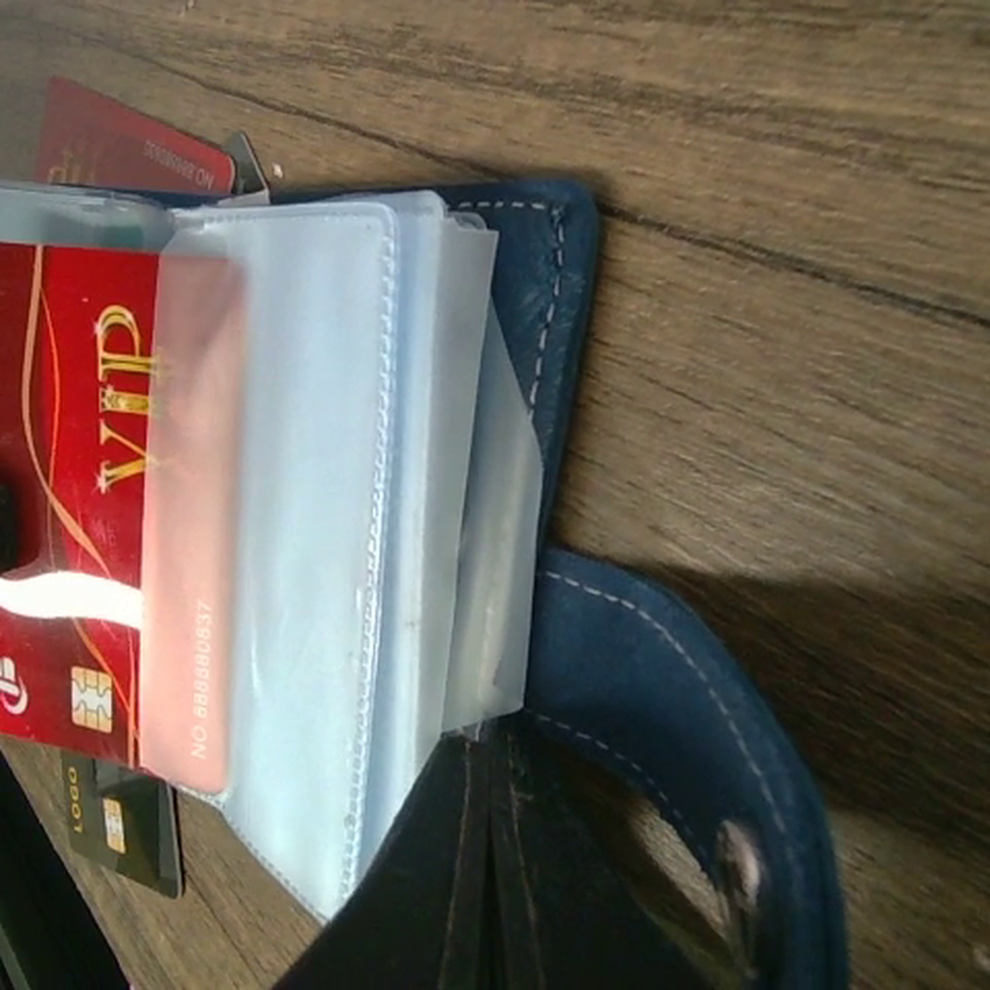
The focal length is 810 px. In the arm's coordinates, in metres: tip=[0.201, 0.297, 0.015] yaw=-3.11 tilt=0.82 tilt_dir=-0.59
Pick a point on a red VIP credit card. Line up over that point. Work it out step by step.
Red VIP credit card: at (100, 143)
Spot straight below the gripper: (515, 774)
Gap right in the image ~ -0.105 m
Gap up in the image ~ 0.107 m
Image right, in the arm's axes = (cos(yaw), sin(yaw)) = (cos(-3.11), sin(-3.11)) = (-1.000, -0.032)
Image up, in the arm's axes = (-sin(yaw), cos(yaw)) = (0.032, -1.000)
Move = gap right * image right + gap up * image up = -0.105 * (-1.000, -0.032) + 0.107 * (0.032, -1.000) = (0.108, -0.104) m
Goal = tip + move = (0.201, 0.297) + (0.108, -0.104) = (0.309, 0.193) m
Length of the move = sqrt(0.108**2 + (-0.104)**2) = 0.150 m
Lined up to begin with (within 0.02 m)? 0.150 >= 0.02, so no
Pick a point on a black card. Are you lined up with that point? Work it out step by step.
Black card: at (118, 809)
Spot straight below the gripper: (515, 774)
Gap right in the image ~ -0.108 m
Gap up in the image ~ -0.033 m
Image right, in the arm's axes = (cos(yaw), sin(yaw)) = (cos(-3.11), sin(-3.11)) = (-1.000, -0.032)
Image up, in the arm's axes = (-sin(yaw), cos(yaw)) = (0.032, -1.000)
Move = gap right * image right + gap up * image up = -0.108 * (-1.000, -0.032) + (-0.033) * (0.032, -1.000) = (0.107, 0.036) m
Goal = tip + move = (0.201, 0.297) + (0.107, 0.036) = (0.308, 0.333) m
Length of the move = sqrt(0.107**2 + 0.036**2) = 0.113 m
Lined up (within 0.02 m)? 0.113 >= 0.02, so no
